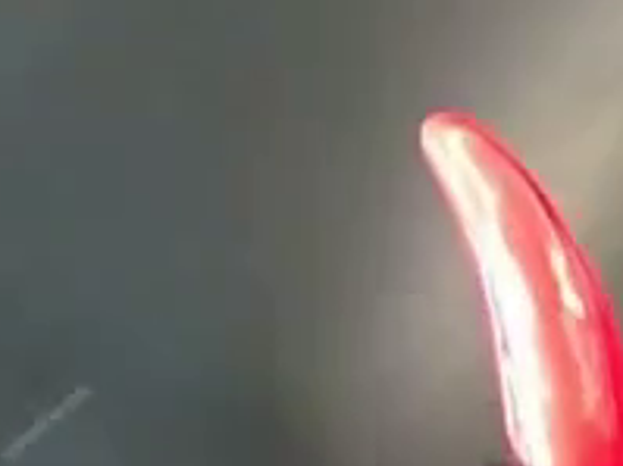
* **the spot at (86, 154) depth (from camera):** 156mm
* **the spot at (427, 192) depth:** 160mm
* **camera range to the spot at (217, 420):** 150mm
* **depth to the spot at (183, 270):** 154mm
